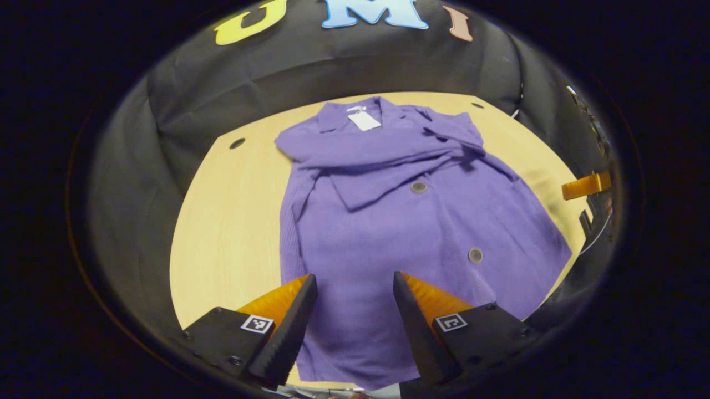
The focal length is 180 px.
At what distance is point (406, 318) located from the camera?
3.70 inches

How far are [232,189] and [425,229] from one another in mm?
361

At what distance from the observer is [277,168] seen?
317 mm

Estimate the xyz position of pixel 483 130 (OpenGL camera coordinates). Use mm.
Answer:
(351, 234, -349)

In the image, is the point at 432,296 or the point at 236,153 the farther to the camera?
the point at 236,153

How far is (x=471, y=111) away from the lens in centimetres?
42.7

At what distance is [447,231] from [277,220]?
0.235m

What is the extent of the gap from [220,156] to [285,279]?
0.475 meters

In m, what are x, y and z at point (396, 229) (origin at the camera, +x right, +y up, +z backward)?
(0.049, -0.033, -0.206)

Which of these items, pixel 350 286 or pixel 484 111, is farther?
pixel 484 111

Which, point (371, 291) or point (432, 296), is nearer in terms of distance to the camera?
point (432, 296)

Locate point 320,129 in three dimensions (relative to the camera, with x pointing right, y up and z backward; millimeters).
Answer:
(-81, 199, -367)

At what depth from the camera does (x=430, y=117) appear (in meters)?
0.348

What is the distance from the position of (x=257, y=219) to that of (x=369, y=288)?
8.01 inches

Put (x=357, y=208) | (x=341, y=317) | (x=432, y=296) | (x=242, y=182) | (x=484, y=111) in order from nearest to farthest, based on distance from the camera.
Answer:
(x=432, y=296), (x=341, y=317), (x=357, y=208), (x=242, y=182), (x=484, y=111)

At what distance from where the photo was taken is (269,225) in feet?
0.792

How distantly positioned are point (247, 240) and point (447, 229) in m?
0.282

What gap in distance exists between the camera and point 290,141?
0.331m

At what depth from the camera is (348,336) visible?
13.4cm

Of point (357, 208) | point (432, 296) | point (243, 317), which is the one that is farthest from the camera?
point (357, 208)

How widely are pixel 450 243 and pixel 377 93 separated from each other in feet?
2.125

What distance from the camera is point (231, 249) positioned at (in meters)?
0.223

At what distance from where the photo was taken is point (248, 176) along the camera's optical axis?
31.8 cm
